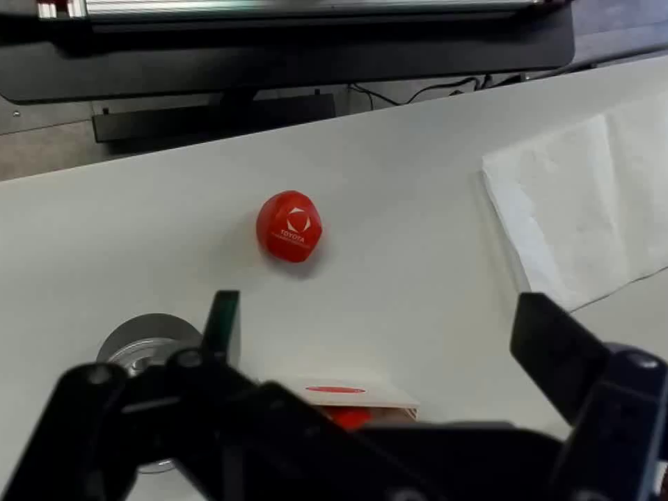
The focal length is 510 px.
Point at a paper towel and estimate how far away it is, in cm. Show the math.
Pixel: (605, 188)
Endpoints: (585, 120), (651, 273)
Size in pixels = √((651 − 585)² + (273 − 120)²) = 167 px
True size ≈ 18.2 cm
Distance = focal length × true size / size in pixels = 510 × 18.2 / 167 = 55.6 cm
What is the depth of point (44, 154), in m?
1.127
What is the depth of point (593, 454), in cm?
7.8
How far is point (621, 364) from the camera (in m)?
0.114
